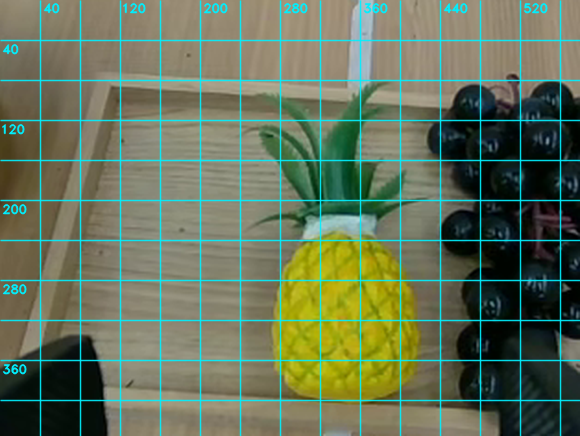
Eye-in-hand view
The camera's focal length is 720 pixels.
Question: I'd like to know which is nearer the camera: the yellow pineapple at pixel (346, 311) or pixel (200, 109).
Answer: The yellow pineapple at pixel (346, 311).

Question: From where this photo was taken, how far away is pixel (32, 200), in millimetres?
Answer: 370 mm.

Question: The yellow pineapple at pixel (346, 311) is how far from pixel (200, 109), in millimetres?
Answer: 154 mm.

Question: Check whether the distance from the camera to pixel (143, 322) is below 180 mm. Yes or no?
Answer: No.

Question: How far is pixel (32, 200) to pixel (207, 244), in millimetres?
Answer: 94 mm.

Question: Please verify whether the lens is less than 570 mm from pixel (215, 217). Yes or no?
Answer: Yes.

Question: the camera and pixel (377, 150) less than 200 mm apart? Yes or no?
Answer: No.

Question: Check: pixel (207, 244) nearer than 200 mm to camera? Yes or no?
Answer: No.

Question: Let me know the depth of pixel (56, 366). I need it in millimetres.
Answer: 108 mm.

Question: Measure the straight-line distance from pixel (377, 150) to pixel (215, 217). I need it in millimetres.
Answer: 85 mm.

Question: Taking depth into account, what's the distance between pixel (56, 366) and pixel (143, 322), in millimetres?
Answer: 226 mm.

